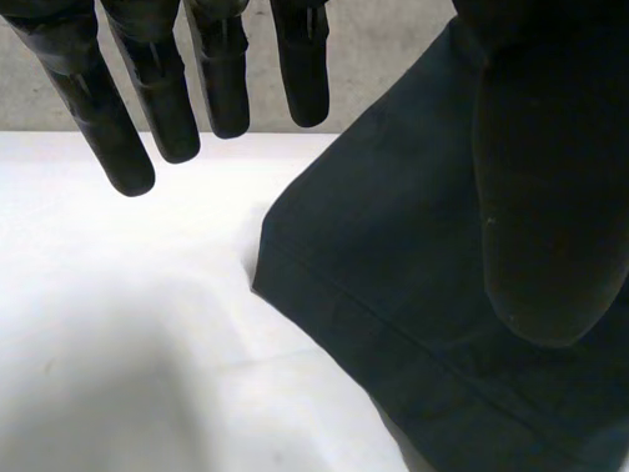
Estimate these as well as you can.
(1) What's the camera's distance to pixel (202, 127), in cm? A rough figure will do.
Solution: around 73 cm
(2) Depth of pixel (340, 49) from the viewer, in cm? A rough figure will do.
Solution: around 78 cm
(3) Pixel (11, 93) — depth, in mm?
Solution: around 608 mm
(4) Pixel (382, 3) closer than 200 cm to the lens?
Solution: yes
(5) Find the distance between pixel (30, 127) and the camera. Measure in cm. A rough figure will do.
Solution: around 63 cm
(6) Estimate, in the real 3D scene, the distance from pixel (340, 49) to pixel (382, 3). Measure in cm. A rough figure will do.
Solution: around 10 cm
